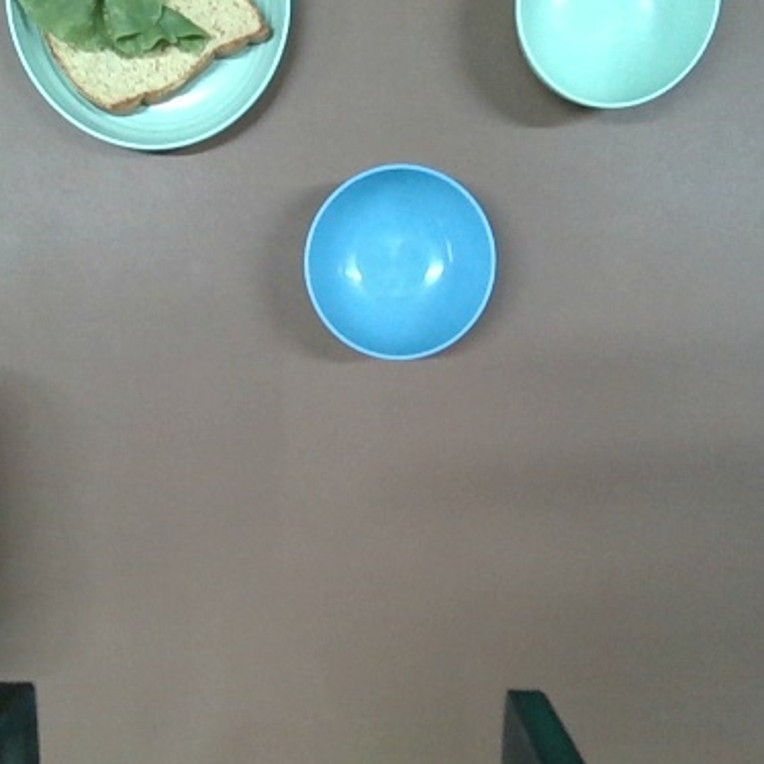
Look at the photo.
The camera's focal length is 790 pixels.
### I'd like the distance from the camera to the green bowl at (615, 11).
~56.2 centimetres

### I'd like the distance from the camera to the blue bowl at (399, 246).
~59.9 centimetres

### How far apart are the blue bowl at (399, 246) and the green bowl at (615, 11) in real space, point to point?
~22.4 centimetres

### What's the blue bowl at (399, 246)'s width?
~13.5 centimetres

